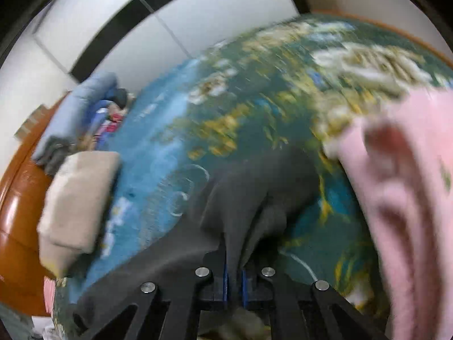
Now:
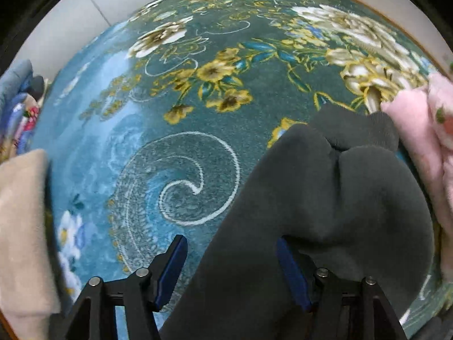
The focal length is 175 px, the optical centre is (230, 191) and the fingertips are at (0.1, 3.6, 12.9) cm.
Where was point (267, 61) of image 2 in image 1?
[257, 116]
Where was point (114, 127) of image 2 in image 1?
[165, 154]
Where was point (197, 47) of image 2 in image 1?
[224, 102]
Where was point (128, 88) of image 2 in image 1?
[179, 127]
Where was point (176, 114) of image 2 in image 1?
[194, 152]
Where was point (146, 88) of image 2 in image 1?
[188, 131]
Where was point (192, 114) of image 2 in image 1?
[201, 153]
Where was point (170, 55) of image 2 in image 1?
[208, 106]
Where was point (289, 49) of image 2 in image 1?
[280, 101]
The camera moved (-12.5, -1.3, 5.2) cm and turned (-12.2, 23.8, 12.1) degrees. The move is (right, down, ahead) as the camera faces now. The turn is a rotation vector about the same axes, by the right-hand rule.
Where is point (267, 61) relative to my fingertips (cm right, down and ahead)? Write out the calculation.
In image 1: (257, 116)
Lens distortion: too large to triangulate
Depth ~ 15.3 cm
Right of the camera ~ 4.1 cm
Down from the camera ~ -14.5 cm
Offset = (right, down, depth) - fingertips = (4.1, -14.5, 15.3) - (0.1, 3.6, 12.9) = (4.0, -18.1, 2.4) cm
Is that point where the fingertips would close? no
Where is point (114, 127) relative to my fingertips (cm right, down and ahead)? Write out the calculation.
In image 1: (165, 154)
Lens distortion: too large to triangulate
Depth ~ 17.7 cm
Right of the camera ~ -14.9 cm
Down from the camera ~ -8.2 cm
Offset = (right, down, depth) - fingertips = (-14.9, -8.2, 17.7) - (0.1, 3.6, 12.9) = (-15.0, -11.8, 4.8) cm
Is that point where the fingertips would close? no
